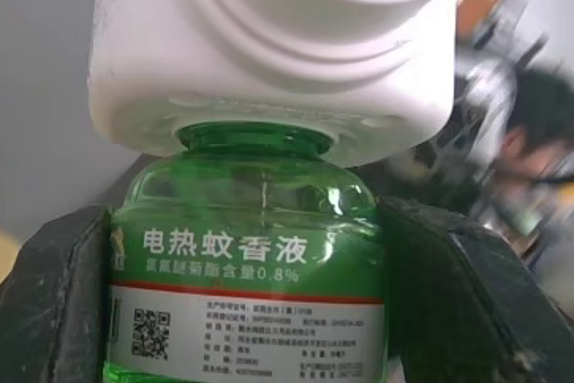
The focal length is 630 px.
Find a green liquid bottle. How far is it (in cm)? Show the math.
Position in the image: (249, 263)
Opposite edges: (111, 262), (381, 275)
Size in pixels = sqrt((381 - 111)^2 + (275 - 262)^2) = 270 px
Real size ≈ 3.8 cm
Distance = focal length * real size / size in pixels = 630 * 3.8 / 270 = 8.9 cm
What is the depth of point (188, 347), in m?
0.08
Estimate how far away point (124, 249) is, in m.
0.09
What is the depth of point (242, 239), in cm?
8.3
